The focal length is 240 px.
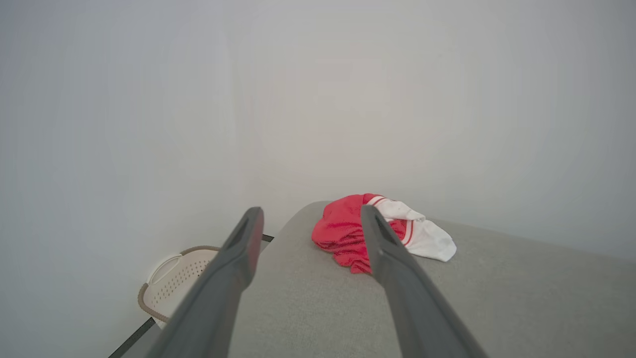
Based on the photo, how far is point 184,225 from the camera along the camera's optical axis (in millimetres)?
744

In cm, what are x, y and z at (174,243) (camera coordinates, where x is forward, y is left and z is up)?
(72.1, 42.5, -21.5)

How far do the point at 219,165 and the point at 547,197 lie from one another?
0.95 m

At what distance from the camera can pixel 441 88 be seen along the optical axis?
564 millimetres

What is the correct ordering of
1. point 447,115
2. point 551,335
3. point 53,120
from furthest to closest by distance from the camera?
point 447,115 > point 53,120 > point 551,335

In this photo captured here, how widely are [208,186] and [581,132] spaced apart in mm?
1001

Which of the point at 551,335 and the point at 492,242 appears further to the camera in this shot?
the point at 492,242

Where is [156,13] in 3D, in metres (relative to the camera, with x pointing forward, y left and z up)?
(0.537, 0.364, 0.360)

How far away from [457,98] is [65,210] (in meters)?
0.86

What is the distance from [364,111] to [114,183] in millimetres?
615

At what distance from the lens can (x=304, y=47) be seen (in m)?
0.63

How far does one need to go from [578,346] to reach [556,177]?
0.44 meters

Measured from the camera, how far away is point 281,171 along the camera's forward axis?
0.84 meters

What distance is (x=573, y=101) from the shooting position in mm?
492

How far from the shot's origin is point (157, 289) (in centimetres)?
65.7

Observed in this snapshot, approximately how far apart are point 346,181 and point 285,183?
0.22 meters

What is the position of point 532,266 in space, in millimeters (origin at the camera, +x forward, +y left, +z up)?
(387, -356, -157)

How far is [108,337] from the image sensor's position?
570mm

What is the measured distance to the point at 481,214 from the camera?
658 mm

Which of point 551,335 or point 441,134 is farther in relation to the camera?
point 441,134

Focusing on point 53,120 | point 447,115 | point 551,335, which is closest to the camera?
point 551,335

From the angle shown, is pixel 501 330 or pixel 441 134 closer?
pixel 501 330

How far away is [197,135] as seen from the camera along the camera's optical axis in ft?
2.36
